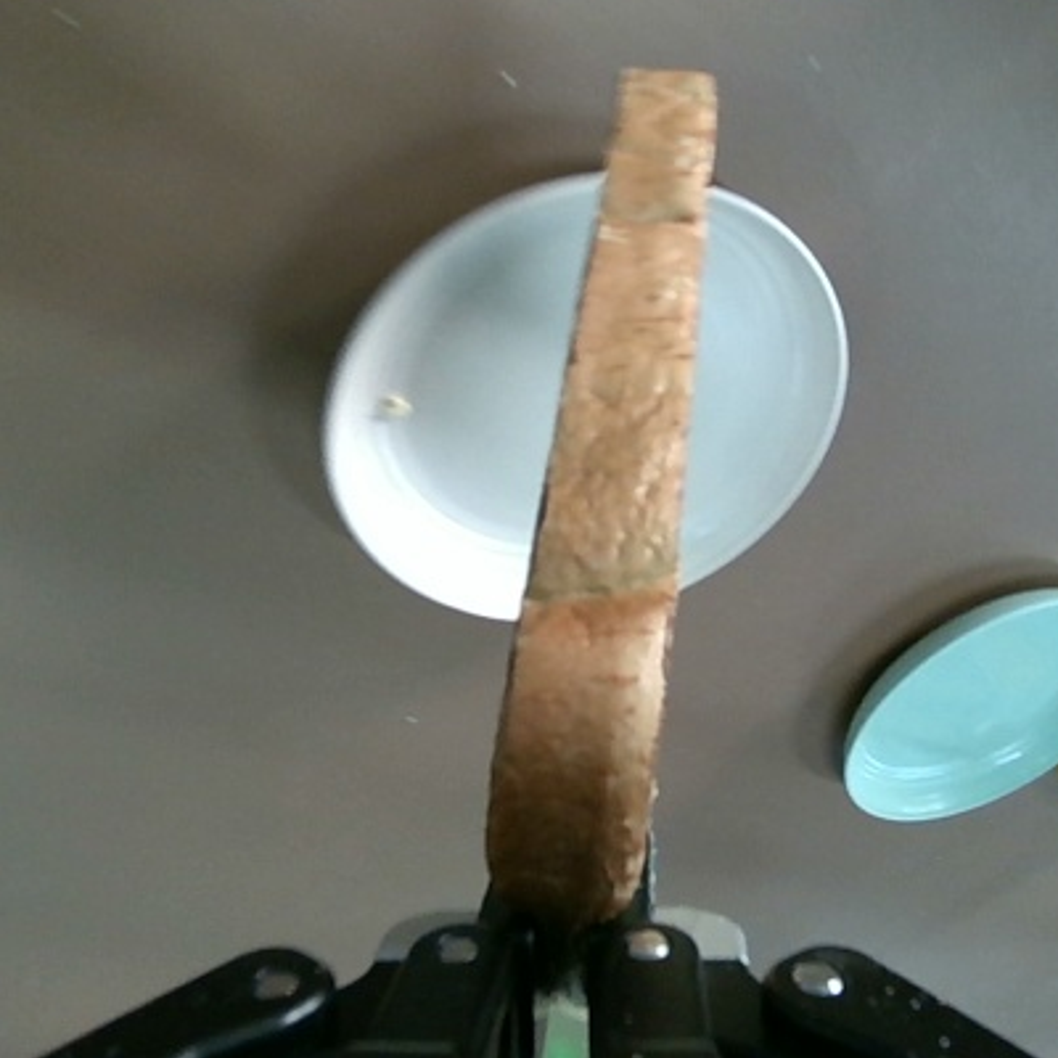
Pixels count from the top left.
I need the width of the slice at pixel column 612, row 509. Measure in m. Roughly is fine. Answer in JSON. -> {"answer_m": 0.02}
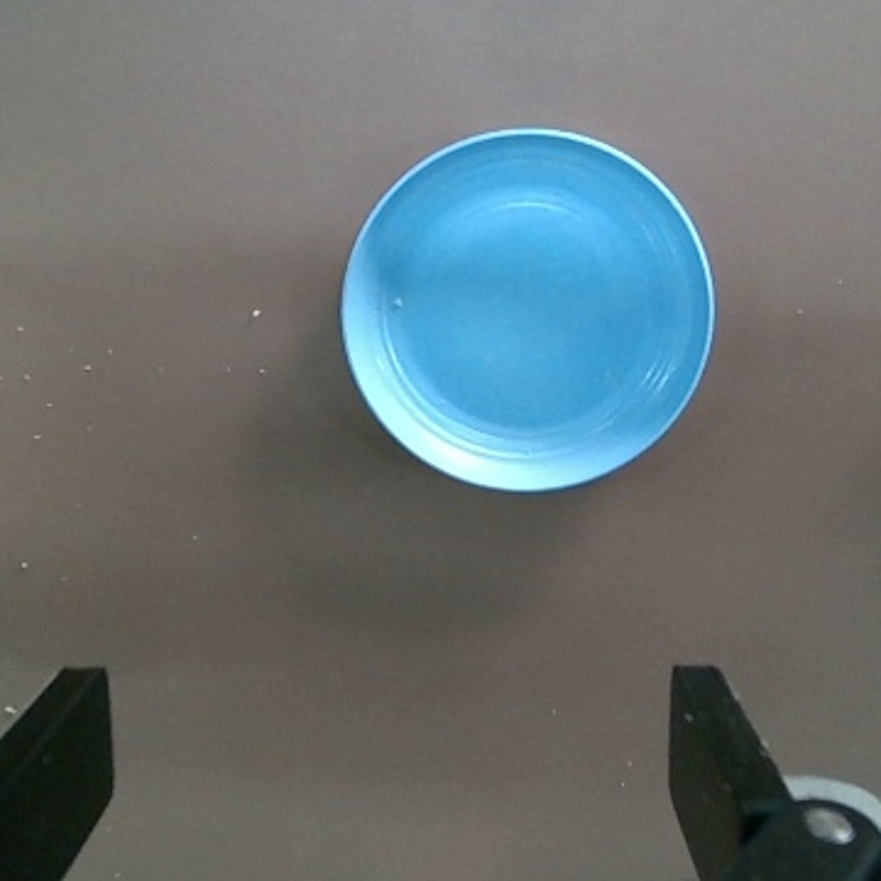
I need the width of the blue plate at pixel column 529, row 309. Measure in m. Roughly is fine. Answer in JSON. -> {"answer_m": 0.20}
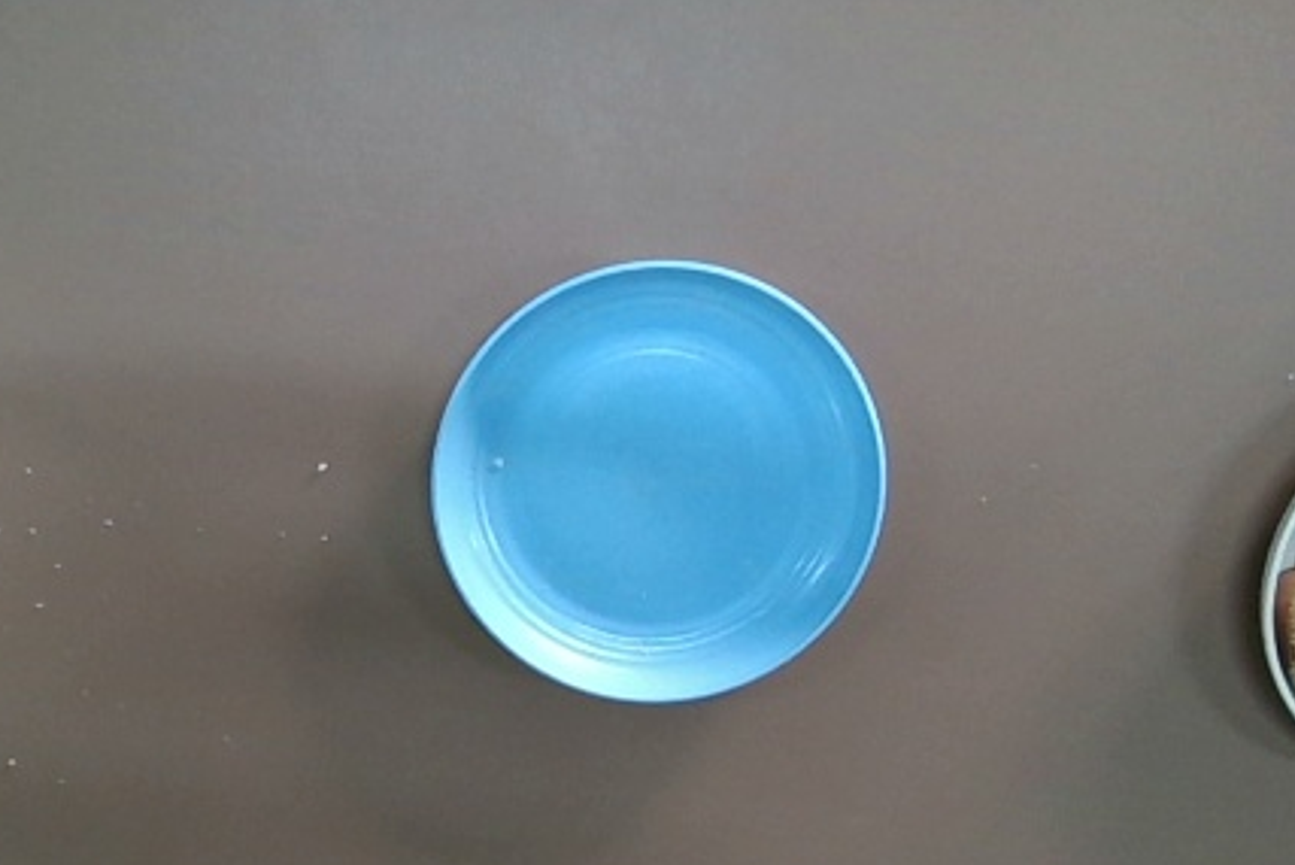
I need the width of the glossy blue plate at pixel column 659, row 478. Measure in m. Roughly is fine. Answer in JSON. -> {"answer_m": 0.20}
